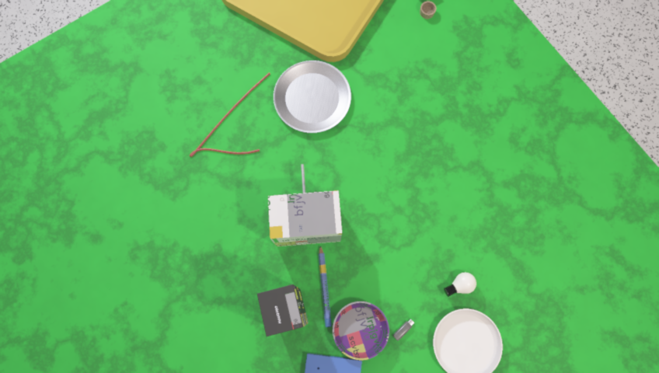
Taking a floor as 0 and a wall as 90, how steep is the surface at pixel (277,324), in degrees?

~0 deg

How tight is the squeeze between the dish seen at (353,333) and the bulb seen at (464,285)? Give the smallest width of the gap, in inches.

~4 inches

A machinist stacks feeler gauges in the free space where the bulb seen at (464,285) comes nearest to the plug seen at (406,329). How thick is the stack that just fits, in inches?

~3 inches

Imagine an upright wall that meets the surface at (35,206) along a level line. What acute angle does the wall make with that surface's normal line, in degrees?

~0 deg

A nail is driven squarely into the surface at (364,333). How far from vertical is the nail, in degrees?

~0 deg

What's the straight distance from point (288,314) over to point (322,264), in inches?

~8 inches

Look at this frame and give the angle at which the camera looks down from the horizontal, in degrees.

~76 deg

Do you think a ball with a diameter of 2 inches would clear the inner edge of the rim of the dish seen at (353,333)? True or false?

true

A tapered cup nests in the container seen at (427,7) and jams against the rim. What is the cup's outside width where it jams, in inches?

~1 inch

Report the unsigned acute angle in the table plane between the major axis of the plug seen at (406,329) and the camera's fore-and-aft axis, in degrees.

~46 deg

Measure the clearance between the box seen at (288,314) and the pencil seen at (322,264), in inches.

~1 inch

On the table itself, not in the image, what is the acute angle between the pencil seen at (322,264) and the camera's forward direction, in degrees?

~6 deg

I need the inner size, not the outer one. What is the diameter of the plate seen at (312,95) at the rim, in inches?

~6 inches

